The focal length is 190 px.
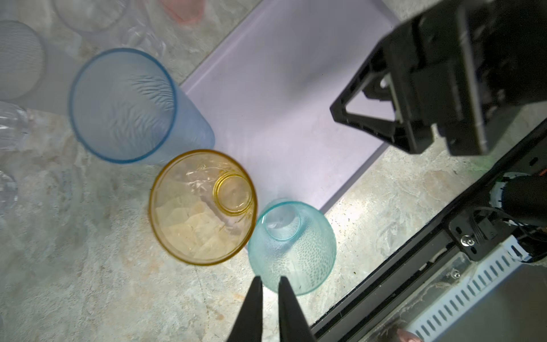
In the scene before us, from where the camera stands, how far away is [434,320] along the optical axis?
11.18 inches

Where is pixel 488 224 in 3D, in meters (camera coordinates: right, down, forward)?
(0.307, 0.064, 0.270)

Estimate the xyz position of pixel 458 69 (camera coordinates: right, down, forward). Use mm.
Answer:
(77, -41, 78)

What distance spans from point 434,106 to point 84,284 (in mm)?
443

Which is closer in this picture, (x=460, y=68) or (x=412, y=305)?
(x=460, y=68)

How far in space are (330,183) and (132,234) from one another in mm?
303

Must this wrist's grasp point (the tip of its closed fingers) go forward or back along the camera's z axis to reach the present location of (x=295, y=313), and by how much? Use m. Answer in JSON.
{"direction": "back", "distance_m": 0.025}

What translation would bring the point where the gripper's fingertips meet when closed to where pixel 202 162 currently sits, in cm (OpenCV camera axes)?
(-5.2, -6.0, 5.6)

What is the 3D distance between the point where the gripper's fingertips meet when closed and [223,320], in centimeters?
25.2

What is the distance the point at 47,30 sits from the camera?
0.291 m

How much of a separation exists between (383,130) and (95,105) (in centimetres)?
22.6

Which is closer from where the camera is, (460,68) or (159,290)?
(460,68)

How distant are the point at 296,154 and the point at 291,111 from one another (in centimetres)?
5.9

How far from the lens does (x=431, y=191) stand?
28.9 centimetres

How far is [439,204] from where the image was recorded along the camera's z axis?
289 millimetres

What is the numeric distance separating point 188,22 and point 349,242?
0.391m

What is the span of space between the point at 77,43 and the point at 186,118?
28.8 cm

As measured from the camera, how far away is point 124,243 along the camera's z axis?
287 mm

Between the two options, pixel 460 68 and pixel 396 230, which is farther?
pixel 396 230

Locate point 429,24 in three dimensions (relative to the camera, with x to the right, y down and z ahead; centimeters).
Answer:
(6.6, -5.8, 7.9)

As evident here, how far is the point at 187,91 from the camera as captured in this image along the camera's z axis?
288 mm

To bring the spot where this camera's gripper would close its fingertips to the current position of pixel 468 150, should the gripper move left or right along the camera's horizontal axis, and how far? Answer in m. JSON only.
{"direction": "right", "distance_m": 0.094}

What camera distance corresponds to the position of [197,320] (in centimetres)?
28.5

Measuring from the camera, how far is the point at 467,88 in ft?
0.260

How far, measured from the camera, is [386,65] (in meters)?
0.102
